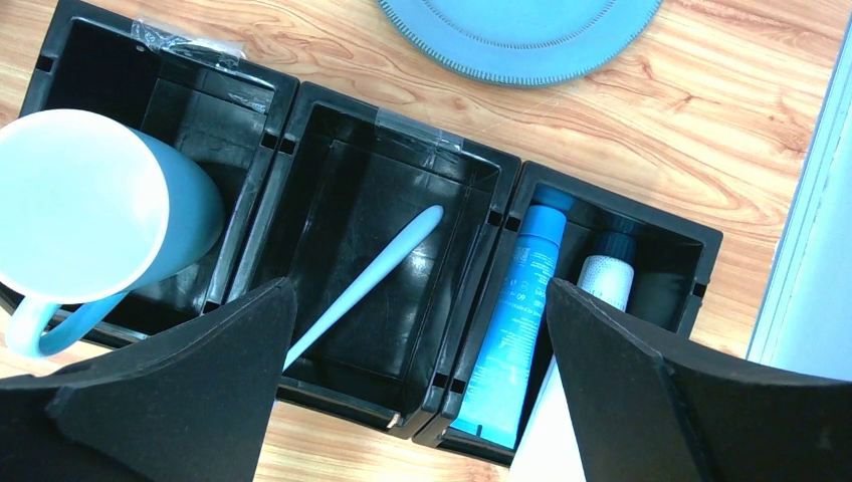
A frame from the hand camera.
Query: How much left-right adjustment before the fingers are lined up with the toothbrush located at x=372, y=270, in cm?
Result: For the toothbrush located at x=372, y=270: 2.5 centimetres left.
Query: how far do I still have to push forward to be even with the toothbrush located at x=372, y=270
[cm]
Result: I'd say 7.5 centimetres.
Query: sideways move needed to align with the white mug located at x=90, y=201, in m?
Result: Around 0.140 metres left.
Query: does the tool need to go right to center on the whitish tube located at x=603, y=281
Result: yes
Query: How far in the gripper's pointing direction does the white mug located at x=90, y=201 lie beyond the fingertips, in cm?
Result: Around 5.1 centimetres forward.
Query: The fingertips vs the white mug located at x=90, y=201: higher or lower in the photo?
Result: In the photo, the fingertips appear lower than the white mug located at x=90, y=201.
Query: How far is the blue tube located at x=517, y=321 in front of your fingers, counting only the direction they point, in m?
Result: Roughly 0.048 metres ahead of the tips.
